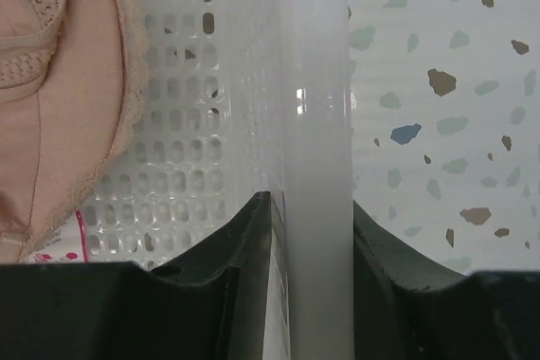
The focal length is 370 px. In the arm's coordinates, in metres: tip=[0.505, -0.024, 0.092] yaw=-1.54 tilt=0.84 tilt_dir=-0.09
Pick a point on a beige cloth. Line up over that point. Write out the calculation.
Beige cloth: at (72, 76)
Spot straight below the gripper: (305, 197)
Gap right in the picture ~ -0.098 m
Gap up in the picture ~ 0.051 m
Picture right, in the arm's axes = (cos(yaw), sin(yaw)) = (cos(-1.54), sin(-1.54)) = (0.031, -1.000)
Picture up, in the arm's axes = (-sin(yaw), cos(yaw)) = (1.000, 0.031)
Move = gap right * picture right + gap up * picture up = -0.098 * (0.031, -1.000) + 0.051 * (1.000, 0.031) = (0.048, 0.100) m
Goal = tip + move = (0.505, -0.024) + (0.048, 0.100) = (0.553, 0.076) m
Length of the move = sqrt(0.048**2 + 0.100**2) = 0.111 m
Already lined up (within 0.02 m)? 0.111 >= 0.02, so no
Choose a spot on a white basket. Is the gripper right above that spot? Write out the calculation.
White basket: at (243, 125)
Spot straight below the gripper: (305, 197)
Gap right in the picture ~ -0.027 m
Gap up in the picture ~ 0.031 m
Picture right, in the arm's axes = (cos(yaw), sin(yaw)) = (cos(-1.54), sin(-1.54)) = (0.031, -1.000)
Picture up, in the arm's axes = (-sin(yaw), cos(yaw)) = (1.000, 0.031)
Move = gap right * picture right + gap up * picture up = -0.027 * (0.031, -1.000) + 0.031 * (1.000, 0.031) = (0.030, 0.028) m
Goal = tip + move = (0.505, -0.024) + (0.030, 0.028) = (0.535, 0.004) m
Length of the move = sqrt(0.030**2 + 0.028**2) = 0.041 m
Lined up (within 0.02 m)? 0.041 >= 0.02, so no
